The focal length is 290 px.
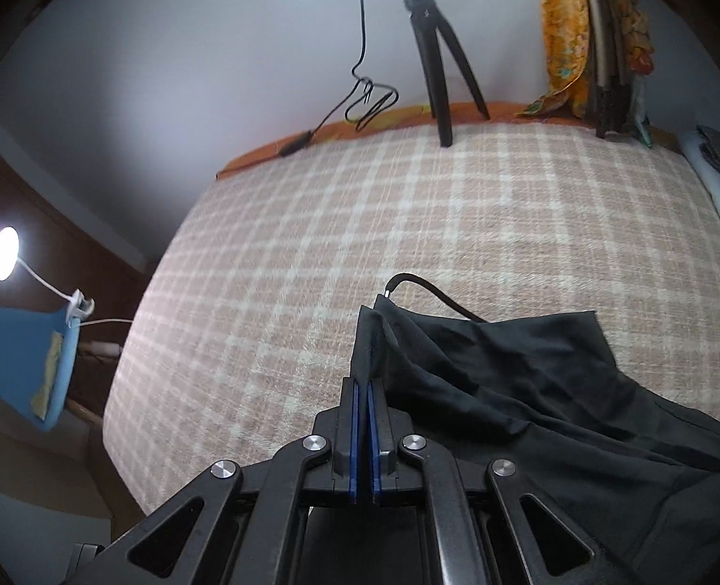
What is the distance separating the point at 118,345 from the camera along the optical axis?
66.9cm

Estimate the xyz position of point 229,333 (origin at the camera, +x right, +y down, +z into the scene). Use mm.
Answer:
(-132, 41, 273)

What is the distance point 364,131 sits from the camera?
0.360m

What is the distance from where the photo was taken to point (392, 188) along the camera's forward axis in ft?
0.925

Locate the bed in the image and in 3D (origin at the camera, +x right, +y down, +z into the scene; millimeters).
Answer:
[401, 208], at (39, -79, 263)

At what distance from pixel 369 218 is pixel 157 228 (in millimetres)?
1150

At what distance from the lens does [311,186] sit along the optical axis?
34.3 cm

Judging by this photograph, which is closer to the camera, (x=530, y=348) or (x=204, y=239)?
(x=530, y=348)

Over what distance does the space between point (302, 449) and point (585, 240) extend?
0.238m

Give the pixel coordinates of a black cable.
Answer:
[368, 99]

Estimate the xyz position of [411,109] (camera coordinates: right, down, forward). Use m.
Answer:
(0.075, -0.263, 0.352)

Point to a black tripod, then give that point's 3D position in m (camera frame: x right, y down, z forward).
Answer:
(437, 61), at (0.081, -0.241, 0.223)

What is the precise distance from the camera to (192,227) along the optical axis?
1.497 ft

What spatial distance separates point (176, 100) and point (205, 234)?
344 millimetres

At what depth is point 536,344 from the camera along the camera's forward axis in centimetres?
15.2

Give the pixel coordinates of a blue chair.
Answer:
(28, 359)

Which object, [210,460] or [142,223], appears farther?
[142,223]

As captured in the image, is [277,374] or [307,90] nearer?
[277,374]

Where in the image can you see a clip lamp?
(4,253)

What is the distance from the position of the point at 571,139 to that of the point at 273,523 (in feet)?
1.262

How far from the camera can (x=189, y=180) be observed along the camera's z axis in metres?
0.679

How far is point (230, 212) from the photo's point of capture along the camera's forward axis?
1.336 ft

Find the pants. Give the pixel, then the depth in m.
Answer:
[496, 359], 0.159 m
